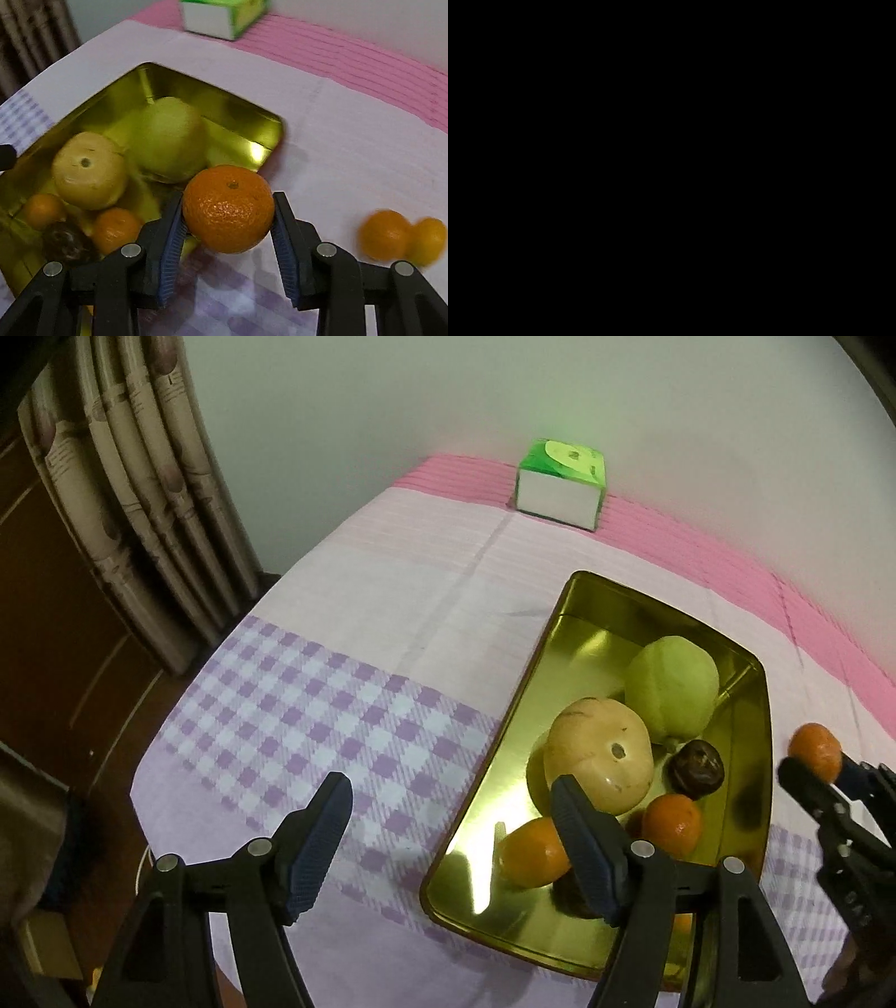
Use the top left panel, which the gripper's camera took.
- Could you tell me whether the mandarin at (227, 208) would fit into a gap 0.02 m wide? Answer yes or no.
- No.
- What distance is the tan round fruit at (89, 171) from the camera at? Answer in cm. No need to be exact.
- Approx. 19 cm.
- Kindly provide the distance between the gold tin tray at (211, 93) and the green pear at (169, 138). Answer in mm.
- Approx. 70 mm.
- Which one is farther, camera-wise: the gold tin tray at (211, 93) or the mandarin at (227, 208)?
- The gold tin tray.
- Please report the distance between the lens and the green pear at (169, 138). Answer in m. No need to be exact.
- Approx. 0.19 m.
